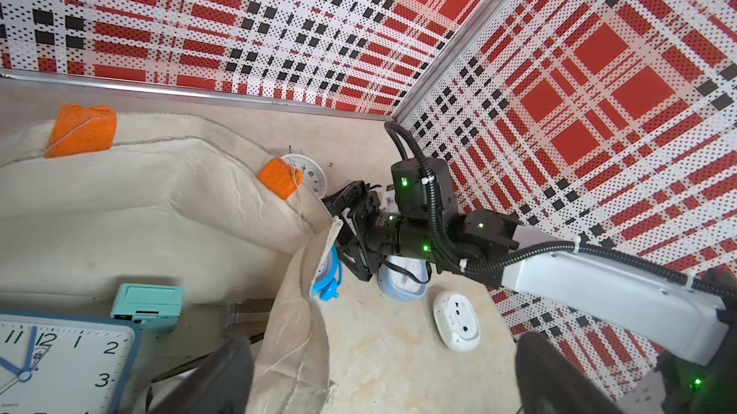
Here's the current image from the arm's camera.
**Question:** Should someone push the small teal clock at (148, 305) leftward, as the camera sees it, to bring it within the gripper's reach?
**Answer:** no

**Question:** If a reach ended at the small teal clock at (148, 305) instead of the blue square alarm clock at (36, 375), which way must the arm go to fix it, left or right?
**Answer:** left

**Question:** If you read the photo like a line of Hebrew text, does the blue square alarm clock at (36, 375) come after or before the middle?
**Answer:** after

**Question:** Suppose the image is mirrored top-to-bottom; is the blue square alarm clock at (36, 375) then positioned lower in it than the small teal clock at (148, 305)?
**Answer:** no

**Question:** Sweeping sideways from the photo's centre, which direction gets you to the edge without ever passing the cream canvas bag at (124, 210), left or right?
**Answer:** right

